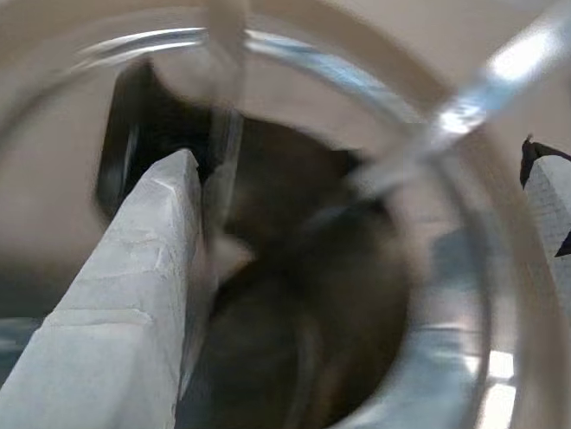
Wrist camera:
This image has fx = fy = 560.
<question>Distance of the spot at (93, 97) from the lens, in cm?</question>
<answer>23.4 centimetres</answer>
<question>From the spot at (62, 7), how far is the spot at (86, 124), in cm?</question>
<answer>5.6 centimetres</answer>
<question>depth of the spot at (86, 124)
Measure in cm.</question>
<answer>23.0 centimetres</answer>
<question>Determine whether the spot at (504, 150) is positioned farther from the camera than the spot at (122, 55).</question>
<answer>Yes</answer>
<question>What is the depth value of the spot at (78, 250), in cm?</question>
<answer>21.2 centimetres</answer>
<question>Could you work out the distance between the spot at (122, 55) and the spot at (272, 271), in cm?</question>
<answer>11.3 centimetres</answer>
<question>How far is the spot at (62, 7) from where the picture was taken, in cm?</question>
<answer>24.1 centimetres</answer>
